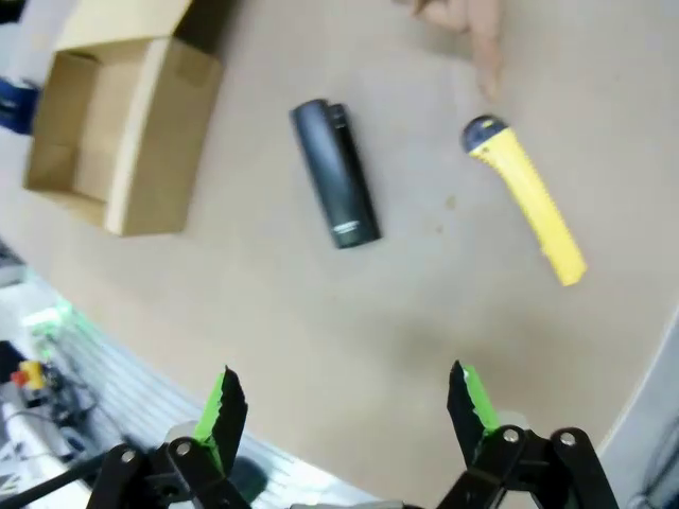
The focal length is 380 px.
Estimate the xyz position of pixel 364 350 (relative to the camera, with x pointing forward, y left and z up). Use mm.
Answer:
(328, -21, -74)

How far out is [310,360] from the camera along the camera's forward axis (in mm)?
347

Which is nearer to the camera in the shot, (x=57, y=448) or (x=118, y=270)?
(x=118, y=270)

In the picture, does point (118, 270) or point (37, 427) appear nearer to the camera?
point (118, 270)

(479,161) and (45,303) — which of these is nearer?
(479,161)

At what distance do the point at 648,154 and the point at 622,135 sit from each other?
2.8cm

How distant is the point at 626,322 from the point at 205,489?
314mm

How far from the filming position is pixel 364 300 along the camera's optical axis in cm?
32.3

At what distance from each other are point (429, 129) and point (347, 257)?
0.125m

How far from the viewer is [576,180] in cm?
25.2

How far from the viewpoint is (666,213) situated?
8.91 inches

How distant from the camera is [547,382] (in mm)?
278

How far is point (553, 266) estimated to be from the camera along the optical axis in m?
0.267

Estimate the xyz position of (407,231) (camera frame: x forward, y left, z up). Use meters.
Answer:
(0.304, -0.054, 0.027)

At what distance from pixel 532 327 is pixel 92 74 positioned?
1.950 feet

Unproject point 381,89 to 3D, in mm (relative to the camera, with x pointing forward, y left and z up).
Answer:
(296, -34, 145)

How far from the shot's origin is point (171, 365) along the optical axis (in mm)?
410

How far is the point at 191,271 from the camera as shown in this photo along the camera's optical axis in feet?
1.257

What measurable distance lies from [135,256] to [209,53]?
0.804 ft

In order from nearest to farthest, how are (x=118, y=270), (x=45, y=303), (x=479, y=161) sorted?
1. (x=479, y=161)
2. (x=118, y=270)
3. (x=45, y=303)

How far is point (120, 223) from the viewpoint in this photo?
0.296 metres

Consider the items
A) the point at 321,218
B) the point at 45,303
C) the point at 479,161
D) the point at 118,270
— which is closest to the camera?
the point at 479,161

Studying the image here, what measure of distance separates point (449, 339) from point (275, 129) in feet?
0.781
